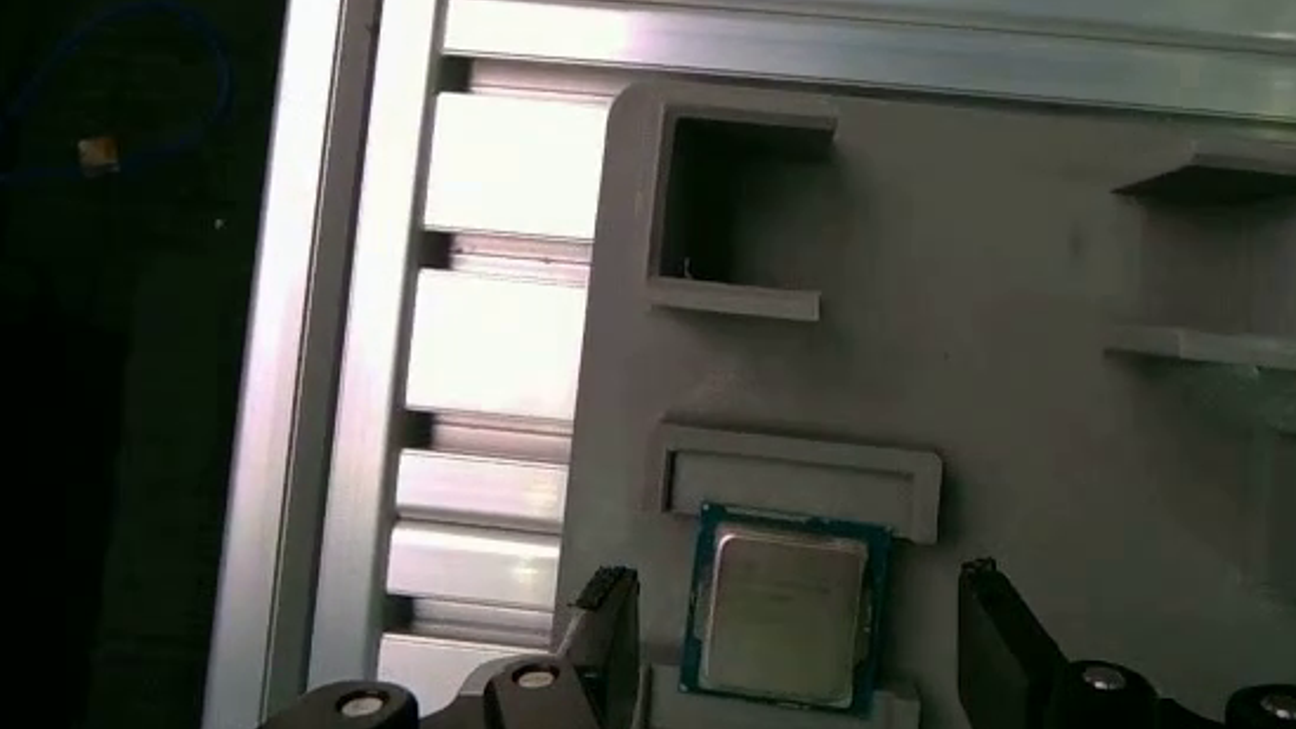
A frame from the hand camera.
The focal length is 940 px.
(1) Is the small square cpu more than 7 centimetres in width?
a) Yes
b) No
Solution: b)
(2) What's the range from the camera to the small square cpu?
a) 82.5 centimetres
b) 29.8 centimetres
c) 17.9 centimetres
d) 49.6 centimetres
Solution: c)
